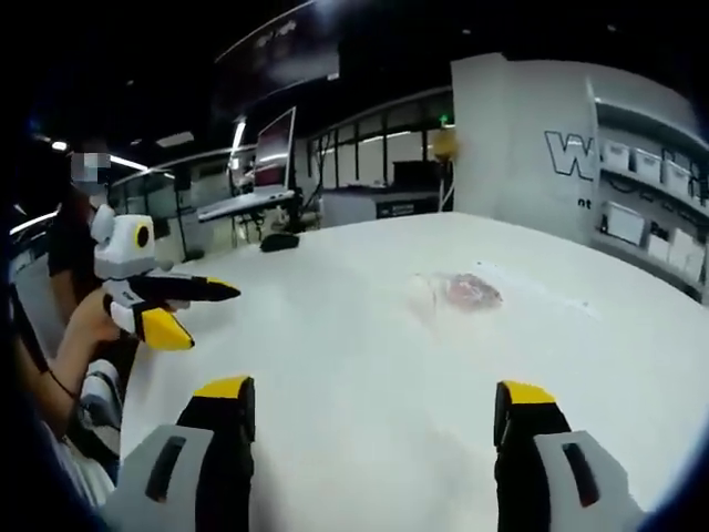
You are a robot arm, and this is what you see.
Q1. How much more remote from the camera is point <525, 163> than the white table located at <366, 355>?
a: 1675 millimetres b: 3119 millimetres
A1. a

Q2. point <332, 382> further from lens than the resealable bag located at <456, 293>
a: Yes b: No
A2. b

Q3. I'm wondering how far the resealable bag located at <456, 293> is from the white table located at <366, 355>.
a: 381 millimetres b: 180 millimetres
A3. b

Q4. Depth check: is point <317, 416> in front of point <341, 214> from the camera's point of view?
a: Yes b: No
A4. a

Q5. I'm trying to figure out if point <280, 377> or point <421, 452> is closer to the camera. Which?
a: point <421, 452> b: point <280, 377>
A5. a

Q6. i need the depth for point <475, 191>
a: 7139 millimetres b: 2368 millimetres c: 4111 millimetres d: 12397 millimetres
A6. b

